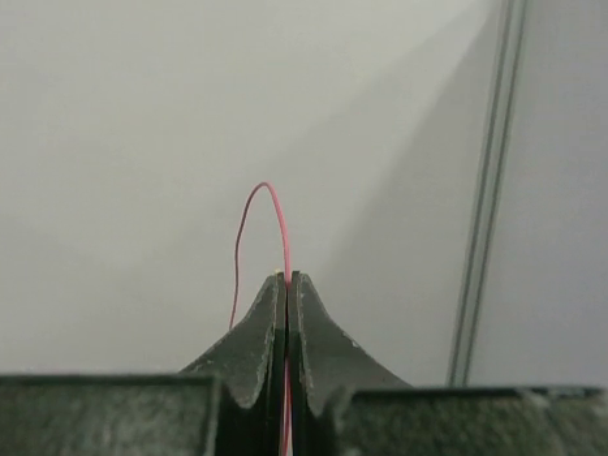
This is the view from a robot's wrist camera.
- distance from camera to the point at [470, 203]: 81.9 cm
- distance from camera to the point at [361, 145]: 69.3 cm
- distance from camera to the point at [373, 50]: 66.4 cm
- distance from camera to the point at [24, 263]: 53.0 cm
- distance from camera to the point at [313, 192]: 67.5 cm
